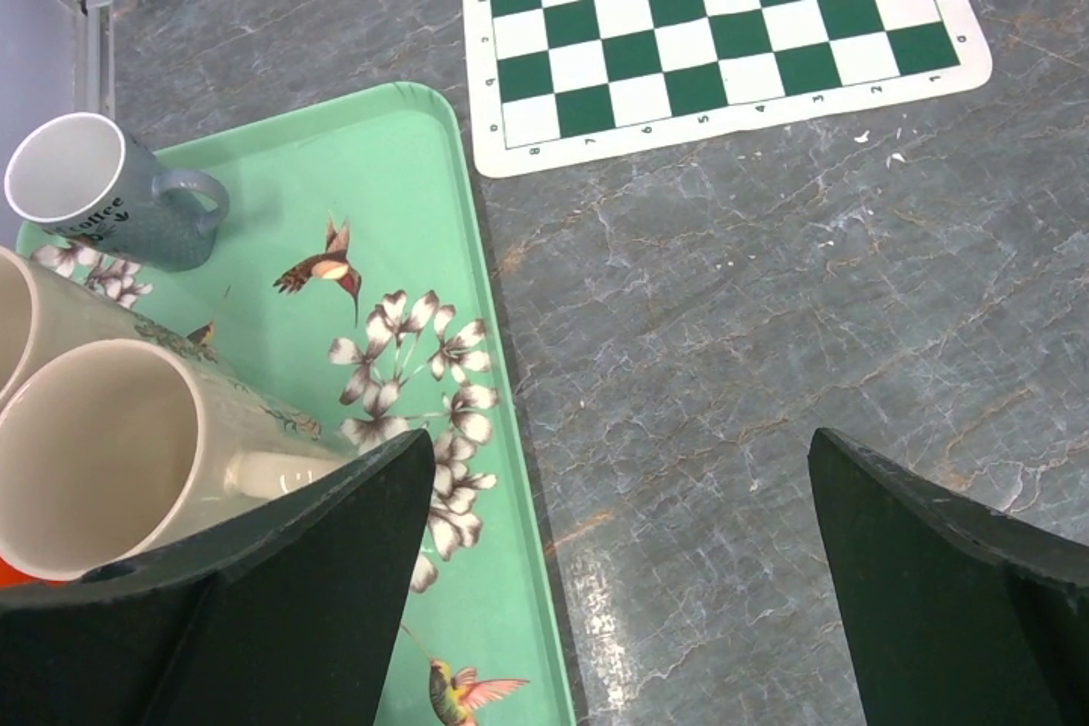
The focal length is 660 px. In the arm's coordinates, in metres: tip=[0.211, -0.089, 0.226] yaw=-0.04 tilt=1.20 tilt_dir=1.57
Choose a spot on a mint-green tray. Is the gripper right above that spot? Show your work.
Mint-green tray: at (416, 197)
Where the gripper would land: (669, 524)
Offset right in the picture ≈ -0.158 m
Offset up in the picture ≈ 0.208 m
Picture right, in the arm's axes = (cos(yaw), sin(yaw)) = (cos(-0.04), sin(-0.04)) = (0.999, -0.040)
Picture up, in the arm's axes = (-sin(yaw), cos(yaw)) = (0.040, 0.999)
Move = offset right × picture right + offset up × picture up = -0.158 × (0.999, -0.040) + 0.208 × (0.040, 0.999) = (-0.150, 0.214) m
New position = tip + move = (0.211, -0.089) + (-0.150, 0.214) = (0.061, 0.125) m
Distance to move = √((-0.150)² + 0.214²) = 0.261 m
Lined up (within 0.02 m)? 0.261 ≥ 0.02, so no
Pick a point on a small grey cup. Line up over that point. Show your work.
Small grey cup: at (91, 189)
Where the gripper would land: (669, 524)
Offset right in the picture ≈ -0.322 m
Offset up in the picture ≈ 0.184 m
Picture right, in the arm's axes = (cos(yaw), sin(yaw)) = (cos(-0.04), sin(-0.04)) = (0.999, -0.040)
Picture up, in the arm's axes = (-sin(yaw), cos(yaw)) = (0.040, 0.999)
Move = offset right × picture right + offset up × picture up = -0.322 × (0.999, -0.040) + 0.184 × (0.040, 0.999) = (-0.314, 0.197) m
New position = tip + move = (0.211, -0.089) + (-0.314, 0.197) = (-0.103, 0.108) m
Distance to move = √((-0.314)² + 0.197²) = 0.371 m
Lined up before moving (within 0.02 m)? 0.371 ≥ 0.02, so no
